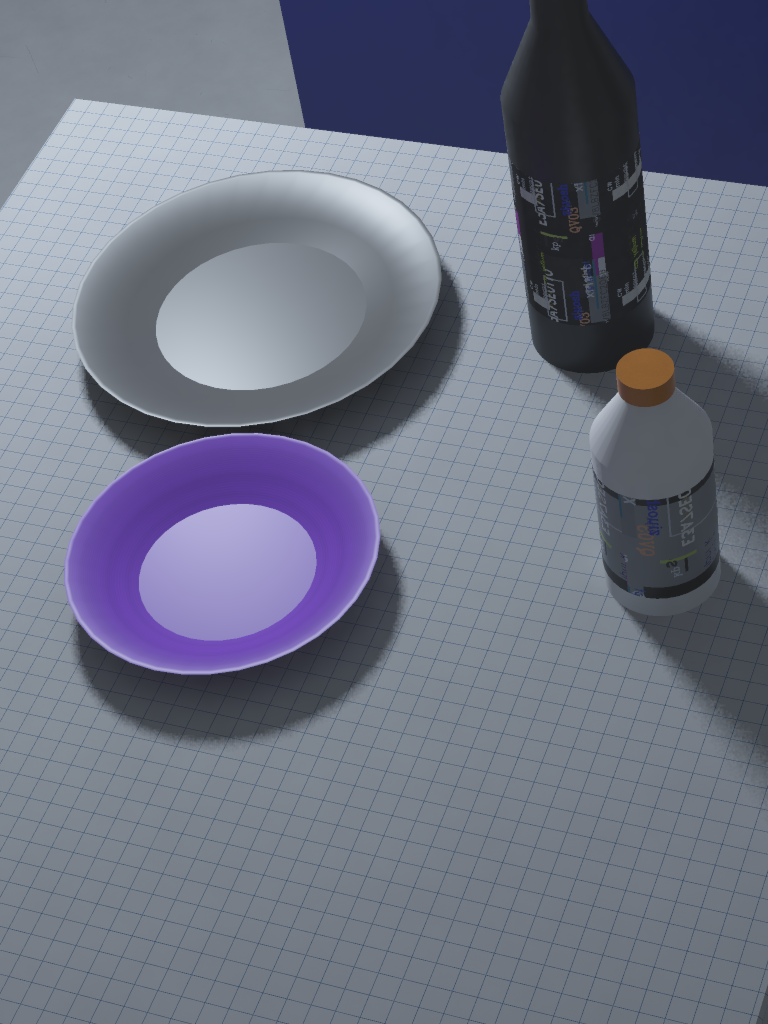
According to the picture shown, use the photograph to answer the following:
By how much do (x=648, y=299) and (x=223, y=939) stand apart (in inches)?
18.88

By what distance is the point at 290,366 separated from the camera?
1555 mm

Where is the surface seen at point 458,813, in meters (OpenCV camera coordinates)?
(0.039, 0.158, 1.314)

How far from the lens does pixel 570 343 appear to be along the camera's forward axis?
1.505 m

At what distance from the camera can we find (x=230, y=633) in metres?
1.414

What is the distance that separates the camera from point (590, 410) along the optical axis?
4.919 ft

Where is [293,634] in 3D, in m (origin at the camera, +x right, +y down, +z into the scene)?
(-0.050, 0.068, 1.392)

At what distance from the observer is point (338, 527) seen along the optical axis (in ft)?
4.749

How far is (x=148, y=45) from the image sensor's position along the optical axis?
2.853 meters

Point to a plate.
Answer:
(221, 553)

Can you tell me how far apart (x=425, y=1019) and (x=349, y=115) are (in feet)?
3.682

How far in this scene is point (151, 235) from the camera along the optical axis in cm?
163.7

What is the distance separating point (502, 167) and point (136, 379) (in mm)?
296

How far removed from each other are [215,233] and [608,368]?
292mm

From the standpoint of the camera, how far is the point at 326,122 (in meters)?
2.199

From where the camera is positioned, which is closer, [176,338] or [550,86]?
[550,86]

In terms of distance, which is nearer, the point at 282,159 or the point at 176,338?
the point at 176,338

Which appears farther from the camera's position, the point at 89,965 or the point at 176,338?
the point at 176,338
